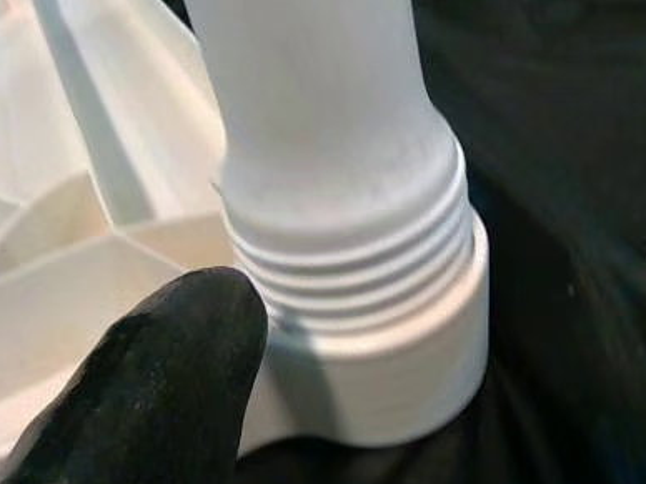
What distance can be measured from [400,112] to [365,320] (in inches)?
1.42

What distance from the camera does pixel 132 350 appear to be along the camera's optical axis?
0.08 m

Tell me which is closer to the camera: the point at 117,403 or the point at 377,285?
the point at 117,403

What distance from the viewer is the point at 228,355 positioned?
8.6 cm

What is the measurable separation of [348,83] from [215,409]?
47 mm

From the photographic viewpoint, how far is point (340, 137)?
101mm

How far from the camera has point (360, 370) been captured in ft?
0.40

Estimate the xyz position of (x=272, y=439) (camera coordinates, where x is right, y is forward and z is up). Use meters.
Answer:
(-0.010, 0.143, -0.040)

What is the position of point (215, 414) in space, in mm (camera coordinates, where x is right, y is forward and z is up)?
(-12, 81, -20)

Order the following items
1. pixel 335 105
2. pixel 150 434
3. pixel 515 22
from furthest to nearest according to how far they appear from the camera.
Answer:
pixel 515 22 → pixel 335 105 → pixel 150 434

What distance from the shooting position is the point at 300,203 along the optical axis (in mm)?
107

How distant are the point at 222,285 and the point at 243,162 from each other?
2.4 centimetres

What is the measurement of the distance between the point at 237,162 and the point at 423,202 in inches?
1.22

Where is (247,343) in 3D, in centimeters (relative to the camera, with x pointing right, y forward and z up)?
(-1.0, 9.3, -1.3)

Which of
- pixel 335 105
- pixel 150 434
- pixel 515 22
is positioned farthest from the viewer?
pixel 515 22

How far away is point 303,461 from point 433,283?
0.05 m

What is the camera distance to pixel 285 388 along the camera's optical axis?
0.433 ft

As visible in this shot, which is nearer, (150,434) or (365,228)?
(150,434)

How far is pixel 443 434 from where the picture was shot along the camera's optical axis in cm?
14.3

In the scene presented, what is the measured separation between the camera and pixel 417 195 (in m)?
0.11

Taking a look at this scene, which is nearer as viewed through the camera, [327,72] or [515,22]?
[327,72]

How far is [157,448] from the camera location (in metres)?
0.07
